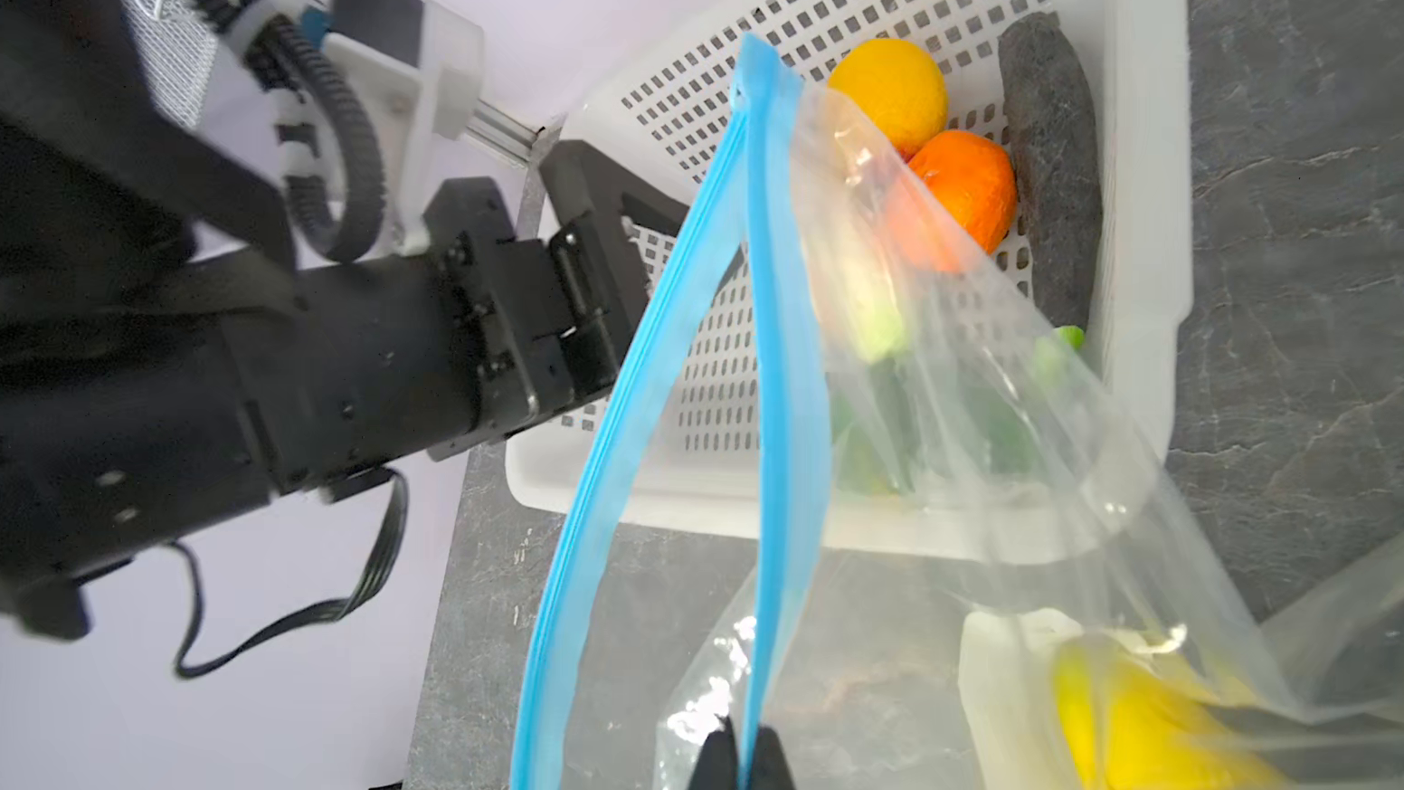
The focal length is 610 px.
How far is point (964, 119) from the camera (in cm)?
32.1
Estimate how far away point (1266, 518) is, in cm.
21.5
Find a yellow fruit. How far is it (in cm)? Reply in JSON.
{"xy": [893, 80], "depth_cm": 28.4}
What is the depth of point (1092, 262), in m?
0.245
